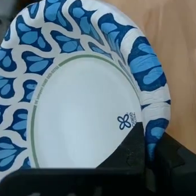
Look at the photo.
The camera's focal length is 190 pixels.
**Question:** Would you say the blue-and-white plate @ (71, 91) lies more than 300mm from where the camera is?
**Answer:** no

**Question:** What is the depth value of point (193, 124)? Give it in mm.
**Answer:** ~180mm

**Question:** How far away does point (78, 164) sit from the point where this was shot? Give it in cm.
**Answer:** ~16.0cm

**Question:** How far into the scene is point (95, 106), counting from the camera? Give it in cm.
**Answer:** ~15.6cm

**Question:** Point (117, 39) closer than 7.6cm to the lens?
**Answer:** no

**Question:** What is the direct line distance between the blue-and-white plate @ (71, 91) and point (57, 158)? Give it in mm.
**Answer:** ~61mm

